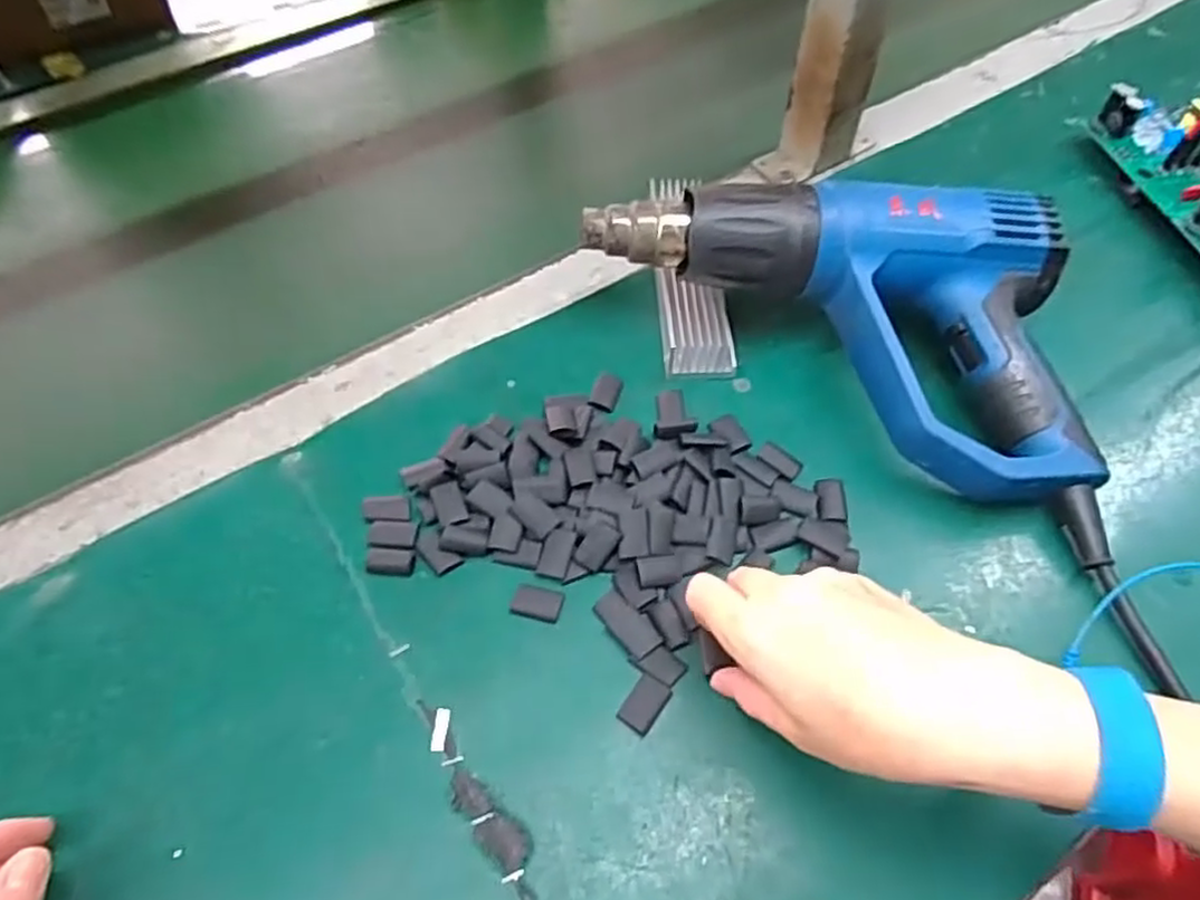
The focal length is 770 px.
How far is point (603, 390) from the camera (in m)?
0.46
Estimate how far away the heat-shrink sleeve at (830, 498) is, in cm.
42.0
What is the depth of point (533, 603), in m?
0.39
